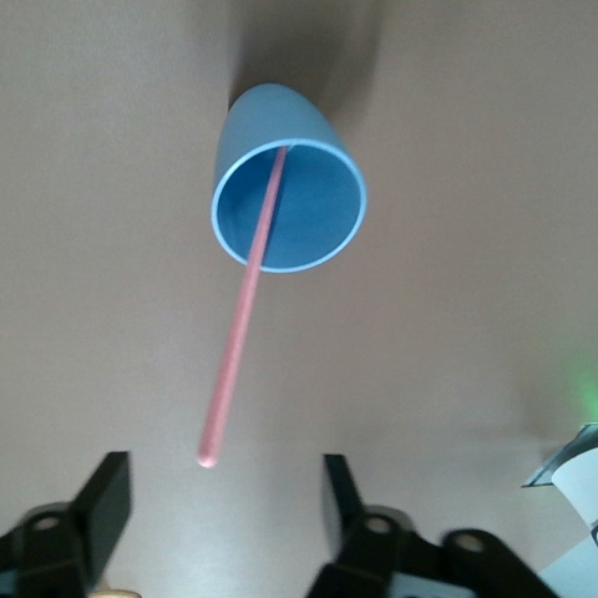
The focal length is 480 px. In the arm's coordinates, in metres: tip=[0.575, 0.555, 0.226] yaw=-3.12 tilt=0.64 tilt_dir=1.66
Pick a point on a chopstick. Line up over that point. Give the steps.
Chopstick: pixel (237, 336)
Spot straight below the gripper: (227, 385)
Gap right in the image ≈ 0.005 m
Gap up in the image ≈ 0.001 m
Image right, in the arm's axes = (cos(yaw), sin(yaw)) = (cos(-3.12), sin(-3.12)) = (-1.000, -0.022)
Image up, in the arm's axes = (-sin(yaw), cos(yaw)) = (0.022, -1.000)
Move = gap right * image right + gap up * image up = 0.005 * (-1.000, -0.022) + 0.001 * (0.022, -1.000) = (-0.005, -0.001) m
Goal = tip + move = (0.575, 0.555) + (-0.005, -0.001) = (0.570, 0.554) m
Length of the move = sqrt((-0.005)^2 + (-0.001)^2) = 0.005 m
Lined up before moving (within 0.02 m)? 0.005 < 0.02, so yes
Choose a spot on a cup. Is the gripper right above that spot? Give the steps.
Cup: pixel (289, 206)
Spot straight below the gripper: (227, 385)
Gap right in the image ≈ 0.040 m
Gap up in the image ≈ -0.001 m
Image right, in the arm's axes = (cos(yaw), sin(yaw)) = (cos(-3.12), sin(-3.12)) = (-1.000, -0.022)
Image up, in the arm's axes = (-sin(yaw), cos(yaw)) = (0.022, -1.000)
Move = gap right * image right + gap up * image up = 0.040 * (-1.000, -0.022) + (-0.001) * (0.022, -1.000) = (-0.040, 0.000) m
Goal = tip + move = (0.575, 0.555) + (-0.040, 0.000) = (0.535, 0.555) m
Length of the move = sqrt((-0.040)^2 + 0.000^2) = 0.040 m
Lined up (within 0.02 m)? 0.040 >= 0.02, so no
